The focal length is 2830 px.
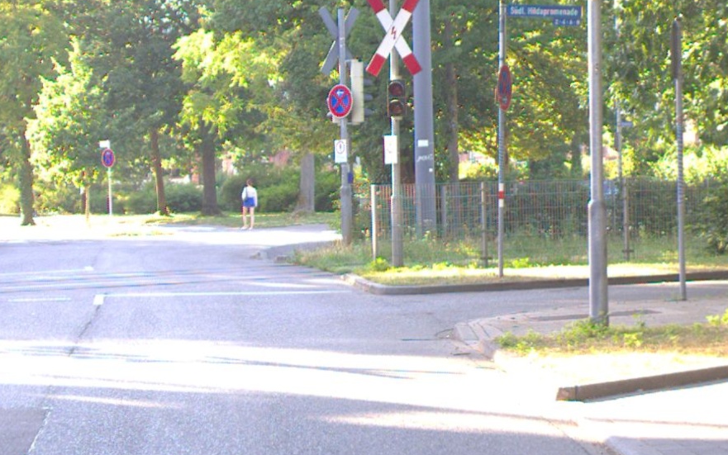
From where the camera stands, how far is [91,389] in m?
20.6

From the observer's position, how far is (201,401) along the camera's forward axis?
19617 millimetres

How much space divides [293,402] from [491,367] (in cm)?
363

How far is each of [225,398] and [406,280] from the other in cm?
1762

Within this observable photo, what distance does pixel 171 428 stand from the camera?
17478 mm

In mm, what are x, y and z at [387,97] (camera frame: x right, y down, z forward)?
(412, -2315, 50895)

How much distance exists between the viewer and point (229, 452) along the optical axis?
51.8 ft

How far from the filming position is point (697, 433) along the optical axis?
16342mm

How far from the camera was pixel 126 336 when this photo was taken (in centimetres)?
2798

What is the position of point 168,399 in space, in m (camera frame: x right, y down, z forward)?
(-1.36, 1.19, 19.72)

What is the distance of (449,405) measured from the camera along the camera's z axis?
1895 cm

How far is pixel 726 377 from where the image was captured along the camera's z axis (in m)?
19.8

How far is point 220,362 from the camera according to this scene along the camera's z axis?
2370cm

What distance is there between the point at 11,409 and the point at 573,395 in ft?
12.4

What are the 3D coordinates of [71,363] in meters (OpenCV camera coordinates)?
(-2.47, 1.14, 23.93)
